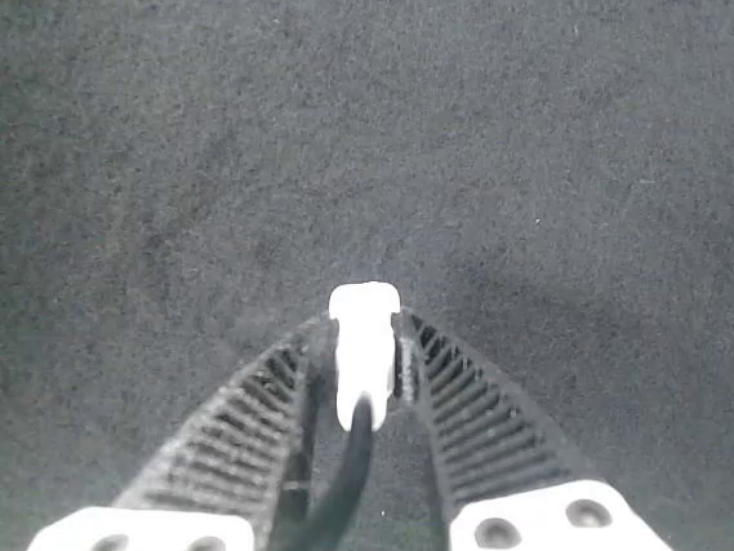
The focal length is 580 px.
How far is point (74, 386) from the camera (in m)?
0.17
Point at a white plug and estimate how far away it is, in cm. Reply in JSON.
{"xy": [363, 309], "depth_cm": 12.9}
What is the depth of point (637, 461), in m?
0.18
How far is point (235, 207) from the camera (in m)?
0.18
